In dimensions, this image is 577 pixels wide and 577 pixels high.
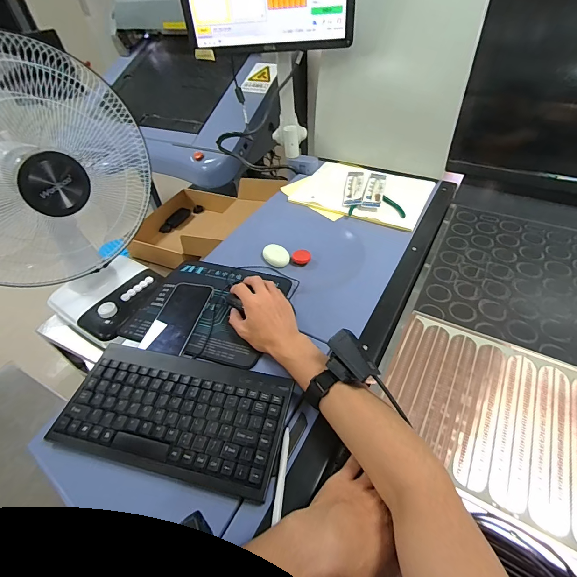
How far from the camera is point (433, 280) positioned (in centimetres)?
60.6

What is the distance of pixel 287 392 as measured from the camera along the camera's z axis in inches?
16.96

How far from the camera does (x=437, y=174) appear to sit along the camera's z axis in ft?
2.842

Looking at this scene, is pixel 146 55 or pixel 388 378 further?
pixel 146 55

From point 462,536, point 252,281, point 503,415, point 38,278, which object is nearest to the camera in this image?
point 462,536

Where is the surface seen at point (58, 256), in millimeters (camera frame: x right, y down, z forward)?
(-550, -77, 772)

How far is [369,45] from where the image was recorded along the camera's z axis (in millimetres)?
772

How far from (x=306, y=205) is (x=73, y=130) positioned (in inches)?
21.50

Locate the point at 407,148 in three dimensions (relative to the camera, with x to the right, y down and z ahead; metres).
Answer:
(0.320, -0.378, 0.871)

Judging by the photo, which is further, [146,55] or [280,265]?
[146,55]

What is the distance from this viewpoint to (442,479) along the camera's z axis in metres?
0.294

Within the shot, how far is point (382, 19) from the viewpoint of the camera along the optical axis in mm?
742

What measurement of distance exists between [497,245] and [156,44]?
2327 millimetres

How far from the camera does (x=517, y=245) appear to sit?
2.208 ft

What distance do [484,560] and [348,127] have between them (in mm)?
914

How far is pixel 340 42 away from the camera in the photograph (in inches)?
28.64

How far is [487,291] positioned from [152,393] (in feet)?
1.895

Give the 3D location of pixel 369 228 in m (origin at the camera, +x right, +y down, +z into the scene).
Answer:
(0.183, -0.135, 0.736)

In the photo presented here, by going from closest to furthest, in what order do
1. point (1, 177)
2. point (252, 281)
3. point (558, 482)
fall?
point (558, 482) < point (252, 281) < point (1, 177)

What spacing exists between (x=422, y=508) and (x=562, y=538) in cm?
18.9

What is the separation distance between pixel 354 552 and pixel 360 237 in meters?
0.561

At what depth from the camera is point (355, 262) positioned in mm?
666

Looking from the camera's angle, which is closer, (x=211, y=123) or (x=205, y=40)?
(x=205, y=40)
